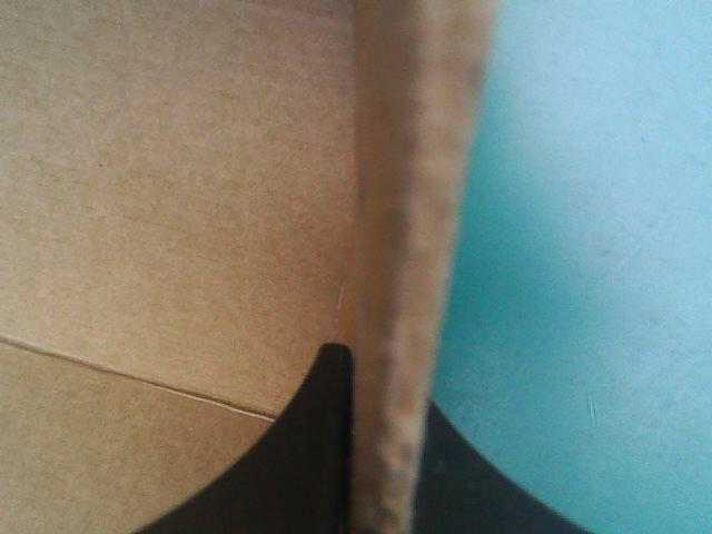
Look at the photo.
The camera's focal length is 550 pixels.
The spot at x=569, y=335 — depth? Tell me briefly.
Somewhere near 19.7 cm.
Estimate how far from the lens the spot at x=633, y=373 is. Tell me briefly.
Looks like 19.2 cm.
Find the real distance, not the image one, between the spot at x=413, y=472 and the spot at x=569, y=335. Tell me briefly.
It comes to 14.0 cm.
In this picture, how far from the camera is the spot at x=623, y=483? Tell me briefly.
Around 19.5 cm.
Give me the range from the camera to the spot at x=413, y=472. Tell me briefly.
It's 7.4 cm away.
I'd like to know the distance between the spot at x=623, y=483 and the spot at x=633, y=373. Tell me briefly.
Close to 4.0 cm.
